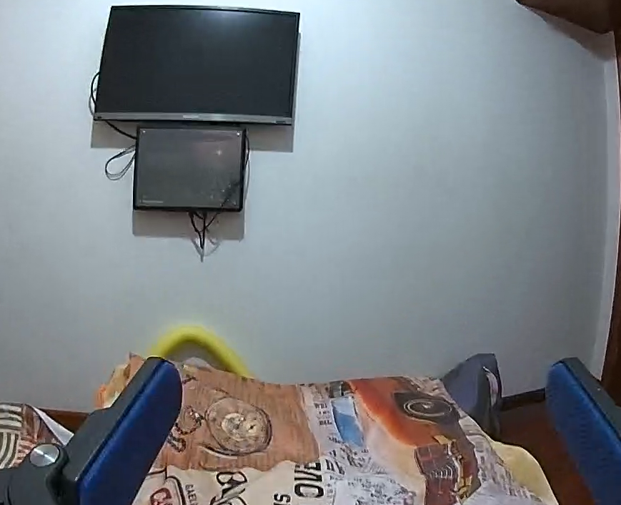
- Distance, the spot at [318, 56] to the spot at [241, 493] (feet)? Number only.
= 4.9
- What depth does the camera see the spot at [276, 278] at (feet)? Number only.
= 5.4
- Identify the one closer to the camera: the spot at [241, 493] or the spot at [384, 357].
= spot at [241, 493]
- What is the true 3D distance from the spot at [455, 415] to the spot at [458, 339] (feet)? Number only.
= 3.3
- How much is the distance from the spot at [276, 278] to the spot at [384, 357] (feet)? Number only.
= 1.8
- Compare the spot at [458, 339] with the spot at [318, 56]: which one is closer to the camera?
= spot at [318, 56]
